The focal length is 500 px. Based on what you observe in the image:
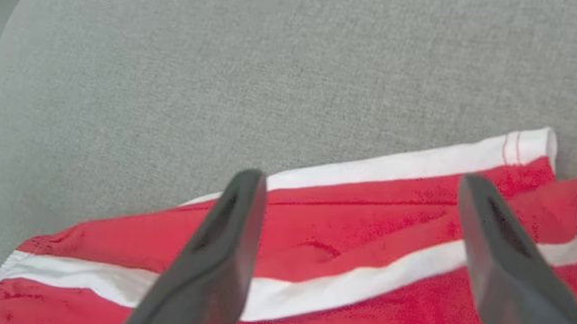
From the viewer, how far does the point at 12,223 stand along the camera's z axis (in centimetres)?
45.2

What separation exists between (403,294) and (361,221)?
1.56 inches

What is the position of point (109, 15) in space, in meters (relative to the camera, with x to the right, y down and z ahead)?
(-0.150, -0.125, 0.452)

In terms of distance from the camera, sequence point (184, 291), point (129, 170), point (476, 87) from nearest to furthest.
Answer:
1. point (184, 291)
2. point (476, 87)
3. point (129, 170)

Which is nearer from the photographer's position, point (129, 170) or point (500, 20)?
point (500, 20)

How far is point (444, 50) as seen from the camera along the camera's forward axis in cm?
23.6

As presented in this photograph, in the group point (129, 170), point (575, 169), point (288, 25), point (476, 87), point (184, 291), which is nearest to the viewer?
point (184, 291)

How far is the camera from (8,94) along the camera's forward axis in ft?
1.75

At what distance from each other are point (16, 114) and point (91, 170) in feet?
0.54

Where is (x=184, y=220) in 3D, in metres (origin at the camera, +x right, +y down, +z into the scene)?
(-0.054, 0.031, 0.278)

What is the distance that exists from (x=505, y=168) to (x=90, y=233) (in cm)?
23.2

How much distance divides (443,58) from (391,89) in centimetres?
3.0

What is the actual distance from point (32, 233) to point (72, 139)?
8.0 cm

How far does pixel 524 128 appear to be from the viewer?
0.20m

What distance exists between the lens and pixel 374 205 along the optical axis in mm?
220

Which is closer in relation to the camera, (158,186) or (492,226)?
(492,226)

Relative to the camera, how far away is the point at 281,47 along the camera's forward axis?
12.12 inches

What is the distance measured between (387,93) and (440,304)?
0.11 m

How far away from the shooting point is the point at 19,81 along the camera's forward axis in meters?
0.52

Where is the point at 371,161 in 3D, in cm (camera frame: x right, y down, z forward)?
(4.0, 0.0, 23.6)

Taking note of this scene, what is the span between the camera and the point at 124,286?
0.886ft

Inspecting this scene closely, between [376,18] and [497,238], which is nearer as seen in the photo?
[497,238]

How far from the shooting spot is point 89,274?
10.98 inches
